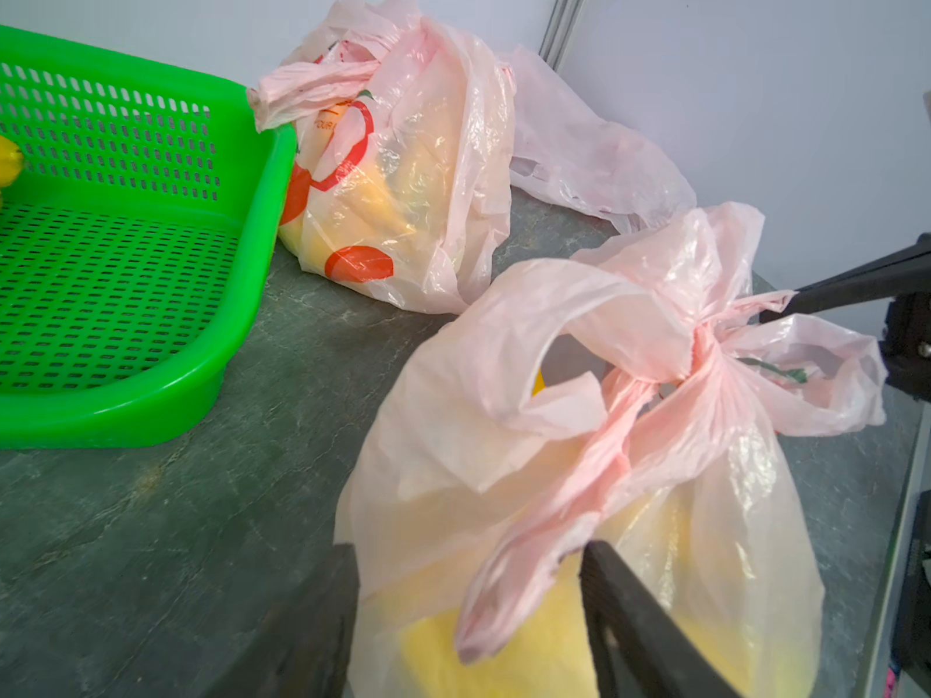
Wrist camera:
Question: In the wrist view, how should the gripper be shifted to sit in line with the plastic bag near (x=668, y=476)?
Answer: 0.063 m to the right, 0.000 m up.

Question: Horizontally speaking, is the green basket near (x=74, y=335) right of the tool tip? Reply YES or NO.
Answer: NO.

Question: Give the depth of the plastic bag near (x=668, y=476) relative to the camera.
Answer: 0.120 m.

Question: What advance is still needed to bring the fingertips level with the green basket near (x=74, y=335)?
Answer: 0.162 m.

